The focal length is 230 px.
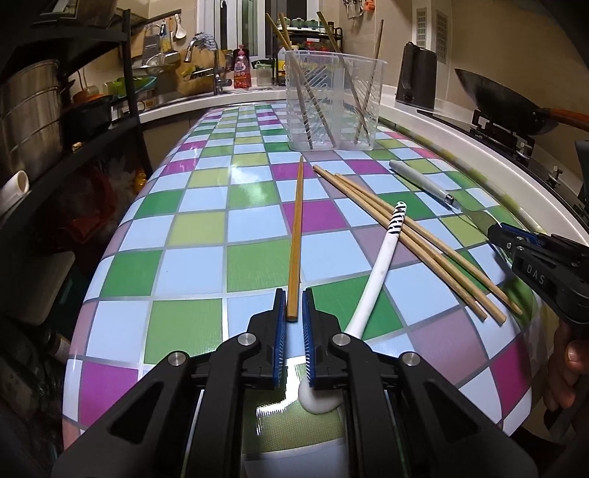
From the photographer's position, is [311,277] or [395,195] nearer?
[311,277]

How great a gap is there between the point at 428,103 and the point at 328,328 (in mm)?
877

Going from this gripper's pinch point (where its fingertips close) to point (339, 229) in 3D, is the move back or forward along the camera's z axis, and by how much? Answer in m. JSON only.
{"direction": "forward", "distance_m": 0.052}

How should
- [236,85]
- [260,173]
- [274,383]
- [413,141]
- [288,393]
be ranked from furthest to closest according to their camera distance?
[236,85], [413,141], [260,173], [288,393], [274,383]

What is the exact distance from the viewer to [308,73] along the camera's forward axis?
25.0cm

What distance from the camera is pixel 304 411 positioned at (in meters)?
0.083

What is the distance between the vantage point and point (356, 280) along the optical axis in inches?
5.64

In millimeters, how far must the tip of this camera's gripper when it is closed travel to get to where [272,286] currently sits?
17

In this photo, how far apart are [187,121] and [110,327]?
2.865ft

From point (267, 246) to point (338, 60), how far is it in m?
0.277

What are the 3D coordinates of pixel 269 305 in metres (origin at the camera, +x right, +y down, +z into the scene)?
(-0.015, 0.039, 0.129)

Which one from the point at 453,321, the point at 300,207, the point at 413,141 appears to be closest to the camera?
the point at 453,321

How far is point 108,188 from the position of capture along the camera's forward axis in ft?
1.865

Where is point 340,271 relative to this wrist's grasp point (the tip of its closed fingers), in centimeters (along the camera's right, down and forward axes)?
(3.1, -1.3, 1.9)

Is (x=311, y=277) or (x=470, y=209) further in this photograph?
(x=470, y=209)

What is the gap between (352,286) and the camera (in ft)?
0.459

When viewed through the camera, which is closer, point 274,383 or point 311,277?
point 274,383

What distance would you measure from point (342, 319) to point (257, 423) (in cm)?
7.4

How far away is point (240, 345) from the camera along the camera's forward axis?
0.070m

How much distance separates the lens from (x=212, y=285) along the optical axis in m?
0.138

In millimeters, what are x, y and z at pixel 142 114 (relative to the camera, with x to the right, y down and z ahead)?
(-621, -511, 662)

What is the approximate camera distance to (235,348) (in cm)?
6.8

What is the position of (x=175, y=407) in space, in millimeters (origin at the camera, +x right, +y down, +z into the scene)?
(-32, 45, 42)

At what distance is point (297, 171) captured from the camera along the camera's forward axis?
26.6cm

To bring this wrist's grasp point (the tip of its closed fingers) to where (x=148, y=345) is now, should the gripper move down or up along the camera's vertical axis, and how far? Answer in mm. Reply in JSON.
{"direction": "down", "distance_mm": 26}

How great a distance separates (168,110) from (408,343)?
3.204 feet

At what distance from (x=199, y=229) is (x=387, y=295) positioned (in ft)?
0.506
